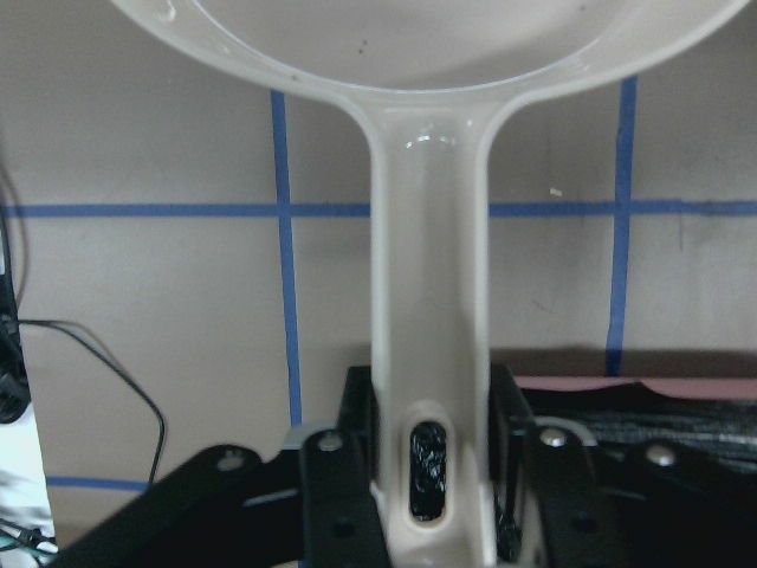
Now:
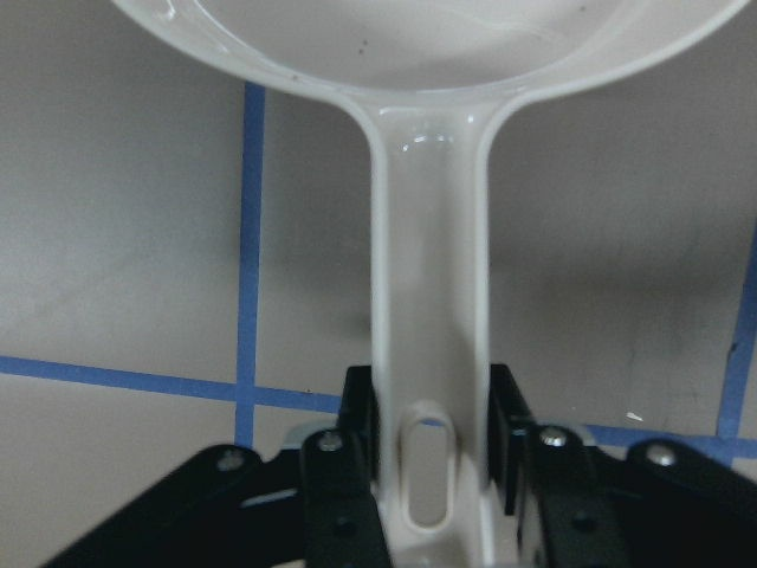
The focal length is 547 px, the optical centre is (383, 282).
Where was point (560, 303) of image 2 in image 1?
hidden
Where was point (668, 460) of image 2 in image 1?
on the gripper
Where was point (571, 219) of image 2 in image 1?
hidden
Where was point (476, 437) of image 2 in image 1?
moved
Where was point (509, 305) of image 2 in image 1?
hidden
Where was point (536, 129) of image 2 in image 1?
hidden
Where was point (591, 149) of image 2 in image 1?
hidden
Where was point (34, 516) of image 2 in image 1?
[143, 341]
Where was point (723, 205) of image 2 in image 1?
hidden
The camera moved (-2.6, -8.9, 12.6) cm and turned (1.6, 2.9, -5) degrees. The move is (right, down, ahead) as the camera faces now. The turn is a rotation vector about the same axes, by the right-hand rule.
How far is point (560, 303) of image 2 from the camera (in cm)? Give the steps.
Same point in image 1: hidden, so can't triangulate
Depth by eye ≈ 26.8 cm
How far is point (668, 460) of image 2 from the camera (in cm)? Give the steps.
Same point in image 1: it moves with the camera, so can't triangulate
Depth by eye ≈ 10.3 cm
